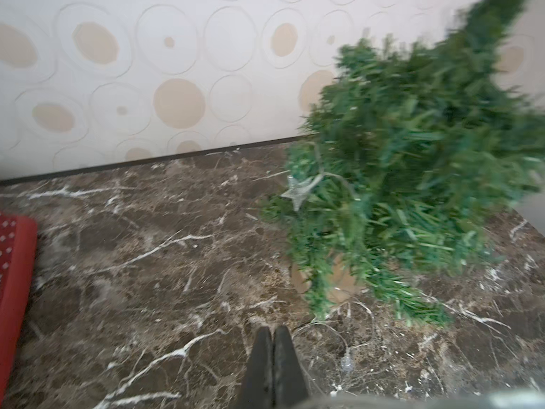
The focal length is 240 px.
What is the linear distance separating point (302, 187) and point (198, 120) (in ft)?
1.378

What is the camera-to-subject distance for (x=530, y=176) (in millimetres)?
166

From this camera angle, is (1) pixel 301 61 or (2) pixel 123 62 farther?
(1) pixel 301 61

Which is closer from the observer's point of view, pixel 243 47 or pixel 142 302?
pixel 142 302

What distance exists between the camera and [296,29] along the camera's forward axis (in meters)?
0.481

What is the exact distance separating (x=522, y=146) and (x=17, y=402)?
0.548 meters

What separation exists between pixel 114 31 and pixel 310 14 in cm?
35.4

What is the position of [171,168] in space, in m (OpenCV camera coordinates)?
(-0.224, -0.074, 0.525)

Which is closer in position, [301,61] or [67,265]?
[67,265]

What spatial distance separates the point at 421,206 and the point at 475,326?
38.3cm

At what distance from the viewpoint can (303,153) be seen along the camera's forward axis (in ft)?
0.741

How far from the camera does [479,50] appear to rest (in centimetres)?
14.0

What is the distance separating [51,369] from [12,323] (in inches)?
2.90

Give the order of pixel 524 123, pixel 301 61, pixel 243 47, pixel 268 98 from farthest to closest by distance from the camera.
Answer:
pixel 268 98, pixel 301 61, pixel 243 47, pixel 524 123

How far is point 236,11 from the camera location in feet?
1.381

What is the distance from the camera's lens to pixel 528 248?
0.517m

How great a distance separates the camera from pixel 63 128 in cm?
45.5

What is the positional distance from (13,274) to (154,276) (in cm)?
17.7

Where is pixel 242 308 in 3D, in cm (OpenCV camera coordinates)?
(-4.8, 15.3, 37.5)

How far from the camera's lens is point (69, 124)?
45.3 cm

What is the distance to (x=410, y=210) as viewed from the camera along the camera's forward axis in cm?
17.3

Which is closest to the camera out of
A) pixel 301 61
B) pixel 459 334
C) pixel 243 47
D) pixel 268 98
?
pixel 459 334

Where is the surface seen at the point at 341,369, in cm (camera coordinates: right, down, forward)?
(9.9, 22.3, 34.3)
